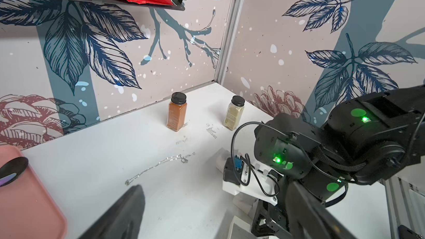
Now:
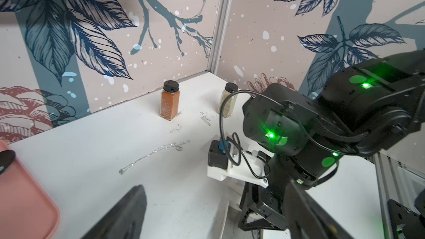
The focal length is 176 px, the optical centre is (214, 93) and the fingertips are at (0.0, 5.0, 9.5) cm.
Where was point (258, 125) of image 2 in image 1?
[266, 150]
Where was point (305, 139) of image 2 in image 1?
[309, 165]
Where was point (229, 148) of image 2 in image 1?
[242, 166]
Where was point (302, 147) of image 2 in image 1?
[307, 172]
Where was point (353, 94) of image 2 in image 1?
[353, 127]
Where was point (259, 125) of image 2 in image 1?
[267, 150]
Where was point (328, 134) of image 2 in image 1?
[329, 162]
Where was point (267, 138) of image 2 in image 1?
[275, 162]
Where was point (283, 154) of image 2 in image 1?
[291, 177]
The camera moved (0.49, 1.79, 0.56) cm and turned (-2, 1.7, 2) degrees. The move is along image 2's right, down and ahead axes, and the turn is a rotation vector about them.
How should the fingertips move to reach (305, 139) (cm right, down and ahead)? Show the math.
Match in image 1: (309, 165)
Lens distortion: small, but non-square pixels can throw off triangulation
Depth ≈ 20.3 cm
Right of the camera ≈ 10.5 cm
Down from the camera ≈ 5.0 cm
Offset = (right, down, depth) - fingertips = (10.5, 5.0, 20.3) - (0.0, 5.0, 9.5) = (10.5, 0.0, 10.8) cm
If I closed now, would that point be between the fingertips? no
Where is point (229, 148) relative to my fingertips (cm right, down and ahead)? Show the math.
Match in image 1: (242, 166)
Lens distortion: small, but non-square pixels can throw off triangulation
Depth ≈ 26.4 cm
Right of the camera ≈ 2.2 cm
Down from the camera ≈ 7.8 cm
Offset = (right, down, depth) - fingertips = (2.2, 7.8, 26.4) - (0.0, 5.0, 9.5) = (2.2, 2.8, 16.9) cm
If I closed now, would that point be between the fingertips? no
